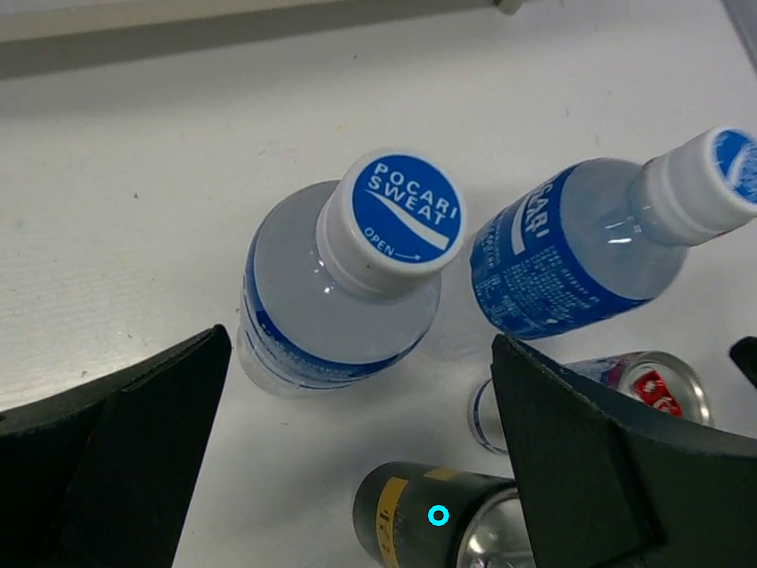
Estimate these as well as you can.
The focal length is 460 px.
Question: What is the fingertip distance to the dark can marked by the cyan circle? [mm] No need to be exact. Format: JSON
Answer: {"answer_mm": 74}

